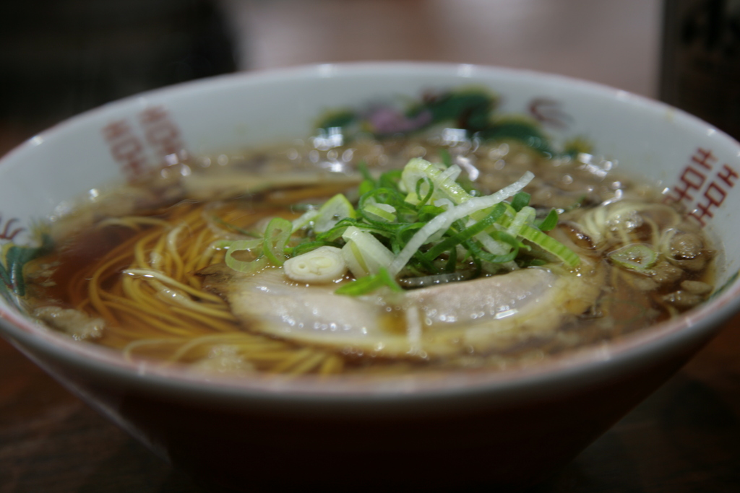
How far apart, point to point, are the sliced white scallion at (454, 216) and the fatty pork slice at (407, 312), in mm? 26mm
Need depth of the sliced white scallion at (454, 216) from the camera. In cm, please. 21.2cm
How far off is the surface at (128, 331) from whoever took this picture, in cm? 21.1cm
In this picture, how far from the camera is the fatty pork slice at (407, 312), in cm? 20.6cm
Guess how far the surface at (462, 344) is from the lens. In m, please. 0.196m
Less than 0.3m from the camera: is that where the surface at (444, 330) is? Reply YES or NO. YES
